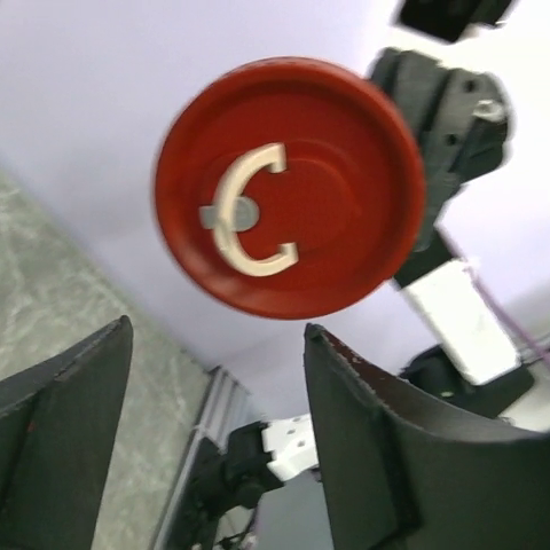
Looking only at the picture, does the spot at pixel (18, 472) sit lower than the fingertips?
Yes.

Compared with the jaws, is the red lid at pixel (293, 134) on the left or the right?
Right, no doubt.

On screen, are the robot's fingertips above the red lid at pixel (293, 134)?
No.

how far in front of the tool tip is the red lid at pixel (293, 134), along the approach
Estimated 7.4cm.

